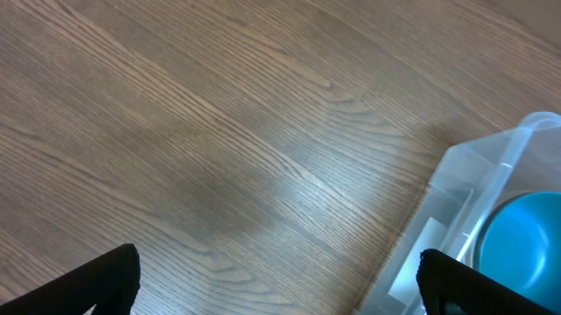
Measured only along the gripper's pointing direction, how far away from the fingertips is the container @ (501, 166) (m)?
Around 0.177 meters forward.
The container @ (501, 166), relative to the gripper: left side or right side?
That's right.
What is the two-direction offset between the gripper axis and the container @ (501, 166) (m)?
It's 0.218 meters right and 0.058 meters down in the gripper's frame.
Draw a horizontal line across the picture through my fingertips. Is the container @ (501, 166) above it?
Yes.
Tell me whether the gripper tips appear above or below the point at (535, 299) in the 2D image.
In the 2D image, the gripper tips are above the point at (535, 299).
